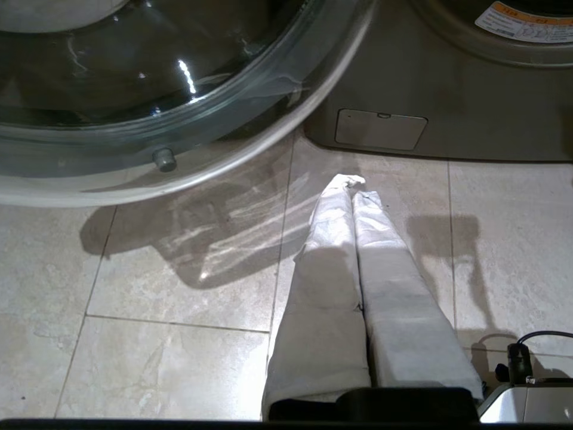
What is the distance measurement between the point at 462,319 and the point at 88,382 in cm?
66.9

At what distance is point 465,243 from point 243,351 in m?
0.472

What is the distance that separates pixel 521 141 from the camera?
72.3 centimetres

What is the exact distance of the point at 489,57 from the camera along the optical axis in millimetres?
537

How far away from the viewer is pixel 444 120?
2.251ft

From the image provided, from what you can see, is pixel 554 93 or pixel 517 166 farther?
pixel 517 166

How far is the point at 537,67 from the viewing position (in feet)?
1.772

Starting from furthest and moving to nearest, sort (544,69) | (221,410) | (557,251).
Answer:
1. (557,251)
2. (221,410)
3. (544,69)

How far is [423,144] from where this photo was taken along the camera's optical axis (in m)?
0.759

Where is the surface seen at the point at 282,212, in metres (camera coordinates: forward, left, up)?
(0.785, 0.005, 0.004)

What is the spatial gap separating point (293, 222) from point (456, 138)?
359 mm

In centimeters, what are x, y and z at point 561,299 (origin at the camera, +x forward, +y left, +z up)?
(69.1, -52.5, -16.1)

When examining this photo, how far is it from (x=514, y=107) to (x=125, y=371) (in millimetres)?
812

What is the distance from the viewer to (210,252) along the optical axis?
75.8 centimetres

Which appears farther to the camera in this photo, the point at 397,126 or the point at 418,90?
the point at 397,126

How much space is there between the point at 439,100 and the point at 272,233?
0.389 m

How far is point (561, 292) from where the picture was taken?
69.6 centimetres

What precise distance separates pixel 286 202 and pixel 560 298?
0.562 meters

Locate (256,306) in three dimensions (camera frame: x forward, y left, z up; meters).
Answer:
(0.714, 0.053, -0.167)

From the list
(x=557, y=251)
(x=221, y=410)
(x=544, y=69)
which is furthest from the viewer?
(x=557, y=251)

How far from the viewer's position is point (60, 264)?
76.1 centimetres

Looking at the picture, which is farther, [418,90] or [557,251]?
[557,251]

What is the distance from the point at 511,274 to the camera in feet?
2.343
